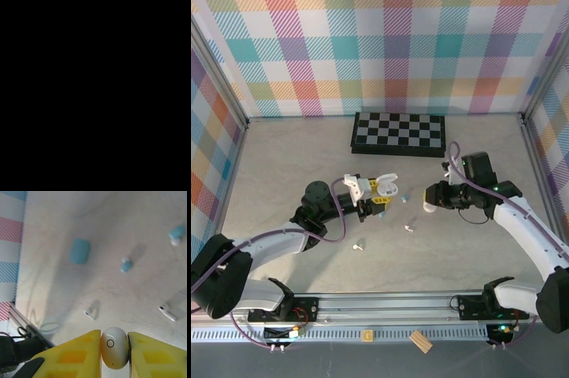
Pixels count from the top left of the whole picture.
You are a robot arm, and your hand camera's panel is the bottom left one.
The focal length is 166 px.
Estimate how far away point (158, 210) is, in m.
0.264
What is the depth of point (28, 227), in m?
0.611
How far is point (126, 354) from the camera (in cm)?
8.0
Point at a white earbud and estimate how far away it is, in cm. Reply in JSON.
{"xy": [114, 352], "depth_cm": 7.9}
